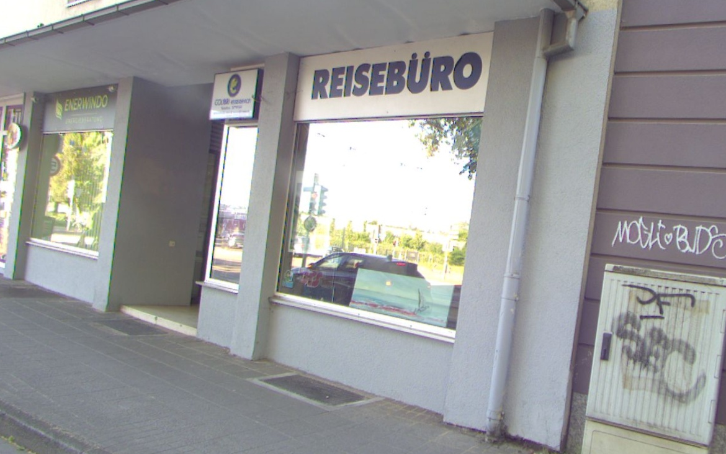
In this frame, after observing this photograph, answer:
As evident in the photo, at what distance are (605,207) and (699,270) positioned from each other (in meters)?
0.75

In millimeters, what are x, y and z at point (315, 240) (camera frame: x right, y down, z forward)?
(-471, 137, 6494)

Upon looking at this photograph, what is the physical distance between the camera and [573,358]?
4.08 meters

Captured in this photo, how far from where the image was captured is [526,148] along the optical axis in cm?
444

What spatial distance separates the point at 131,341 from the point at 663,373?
5820 millimetres

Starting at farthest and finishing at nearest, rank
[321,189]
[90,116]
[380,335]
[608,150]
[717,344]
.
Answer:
[90,116] → [321,189] → [380,335] → [608,150] → [717,344]

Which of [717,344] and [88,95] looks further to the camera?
[88,95]

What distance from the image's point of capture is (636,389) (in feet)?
11.7

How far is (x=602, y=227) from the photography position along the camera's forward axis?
4143 millimetres

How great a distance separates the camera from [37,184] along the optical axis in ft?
38.5

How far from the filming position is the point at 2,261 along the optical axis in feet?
40.6

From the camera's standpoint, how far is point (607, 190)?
13.6 ft

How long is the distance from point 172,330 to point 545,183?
18.0 ft

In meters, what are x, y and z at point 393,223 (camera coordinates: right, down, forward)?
(0.53, -0.06, 10.48)

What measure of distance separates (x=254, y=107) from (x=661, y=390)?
5141 mm

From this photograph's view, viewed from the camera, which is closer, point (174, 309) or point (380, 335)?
point (380, 335)

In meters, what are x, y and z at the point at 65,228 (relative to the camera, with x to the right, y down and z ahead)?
(-5.35, 0.06, 12.12)

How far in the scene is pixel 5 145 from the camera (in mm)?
12965

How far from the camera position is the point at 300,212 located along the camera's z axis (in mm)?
6692

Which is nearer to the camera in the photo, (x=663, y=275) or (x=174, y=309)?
(x=663, y=275)

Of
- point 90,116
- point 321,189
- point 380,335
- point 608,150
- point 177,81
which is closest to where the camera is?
point 608,150

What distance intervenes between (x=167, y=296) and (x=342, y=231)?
2809mm

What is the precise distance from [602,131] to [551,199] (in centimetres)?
58
